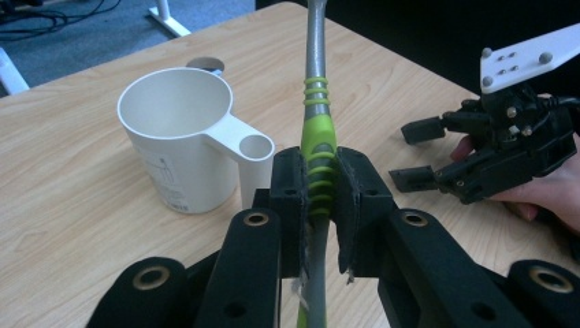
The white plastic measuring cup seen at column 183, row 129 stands 9.8 centimeters high.
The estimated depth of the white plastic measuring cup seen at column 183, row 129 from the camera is 25.5 centimeters.
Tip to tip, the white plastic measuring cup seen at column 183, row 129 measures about 11.1 centimeters.
